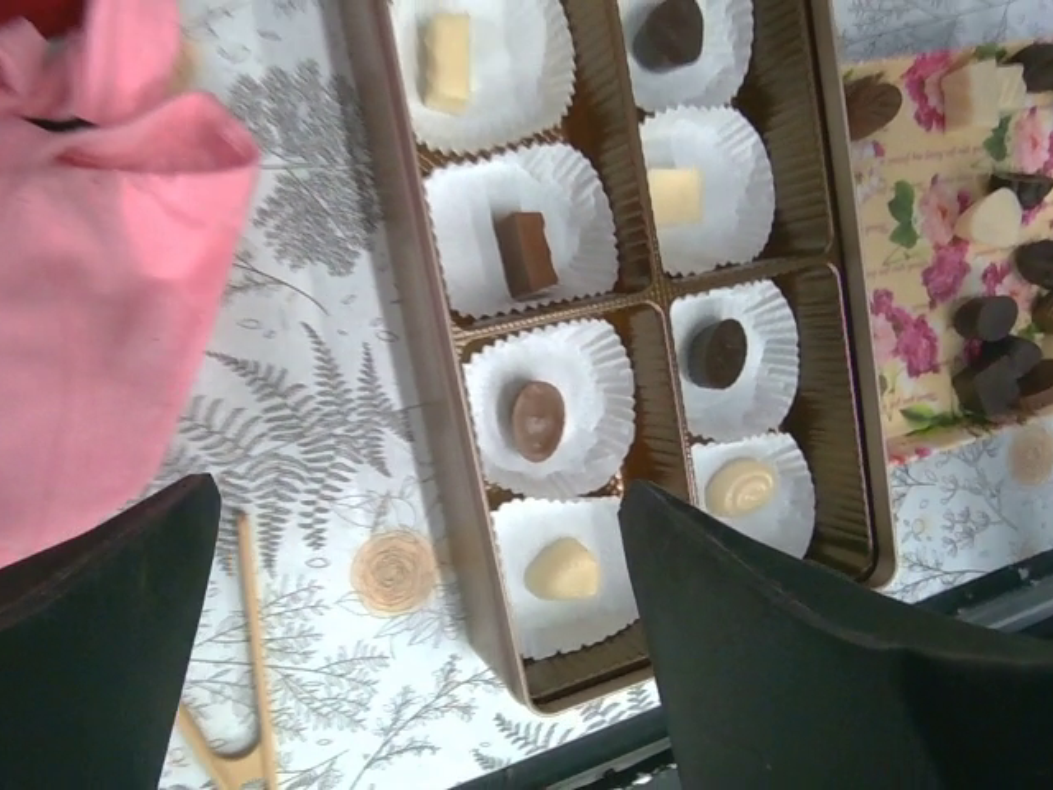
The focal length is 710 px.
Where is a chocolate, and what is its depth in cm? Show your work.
Location: (718, 349)
Opposite edges: (717, 323), (717, 387)
Apparent size = 387 − 323 = 64 px
Physical size ≈ 3.1 cm
Distance from the camera = focal length × physical size / apparent size = 710 × 3.1 / 64 = 34.4 cm
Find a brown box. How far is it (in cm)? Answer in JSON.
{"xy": [790, 99], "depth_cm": 32.6}
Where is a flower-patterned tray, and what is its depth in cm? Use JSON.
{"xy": [920, 165], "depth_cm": 38.8}
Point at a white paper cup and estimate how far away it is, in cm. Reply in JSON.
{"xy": [566, 354], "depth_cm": 32.5}
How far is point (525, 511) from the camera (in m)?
0.336
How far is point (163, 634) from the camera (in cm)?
11.8
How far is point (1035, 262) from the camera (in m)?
0.399
